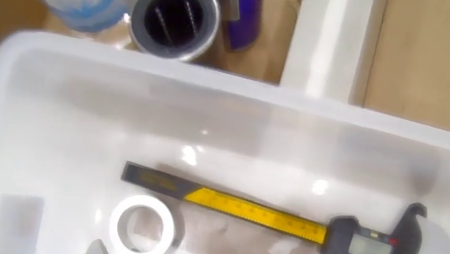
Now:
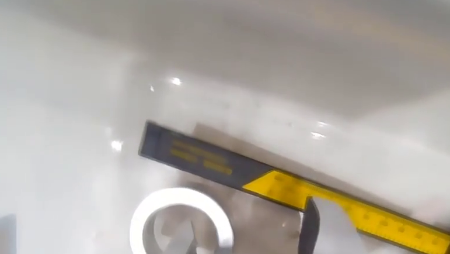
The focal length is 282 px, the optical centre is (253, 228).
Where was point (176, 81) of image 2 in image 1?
[146, 137]
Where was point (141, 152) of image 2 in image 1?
[122, 178]
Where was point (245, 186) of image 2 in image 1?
[185, 197]
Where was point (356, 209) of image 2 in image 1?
[258, 210]
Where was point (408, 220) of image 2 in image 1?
[295, 217]
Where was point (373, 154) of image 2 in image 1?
[269, 176]
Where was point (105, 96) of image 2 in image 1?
[104, 147]
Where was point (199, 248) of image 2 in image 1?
[157, 242]
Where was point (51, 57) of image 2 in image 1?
[73, 125]
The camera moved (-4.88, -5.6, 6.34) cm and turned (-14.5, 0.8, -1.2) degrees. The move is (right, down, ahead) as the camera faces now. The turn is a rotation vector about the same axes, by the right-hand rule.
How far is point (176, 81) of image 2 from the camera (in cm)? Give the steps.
Match in image 1: (146, 137)
Lens distortion: small
Without the rotation = (146, 137) rotated by (14.5, -0.8, 1.2) degrees = (130, 46)
Parallax in x = 130 − 176 = -46 px
Pixels from centre = 130 − 253 = -123 px
Depth = (focal length × move right − pixels from centre × move ahead) ÷ parallax = (282 × (-4.88) − (-123) × 6.34) ÷ (-46) = (-1376.16 − (-779.82)) ÷ (-46) = -596.34 ÷ (-46) = 13.0 cm
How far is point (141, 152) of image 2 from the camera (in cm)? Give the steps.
Match in image 1: (122, 178)
Lens distortion: small
Without the rotation = (122, 178) rotated by (14.5, -0.8, 1.2) degrees = (108, 95)
Parallax in y = 95 − 152 = -57 px
Pixels from centre = 95 − 228 = -133 px
Depth = (focal length × move down − pixels from centre × move ahead) ÷ parallax = (282 × (-5.6) − (-133) × 6.34) ÷ (-57) = (-1579.2 − (-843.22)) ÷ (-57) = -735.98 ÷ (-57) = 12.9 cm
